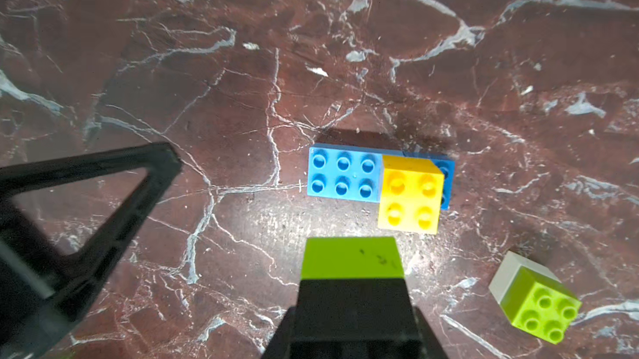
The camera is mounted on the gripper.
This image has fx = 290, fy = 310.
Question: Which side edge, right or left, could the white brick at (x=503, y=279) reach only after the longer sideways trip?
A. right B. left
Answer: B

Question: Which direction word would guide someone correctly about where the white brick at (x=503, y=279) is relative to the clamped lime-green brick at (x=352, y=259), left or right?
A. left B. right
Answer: B

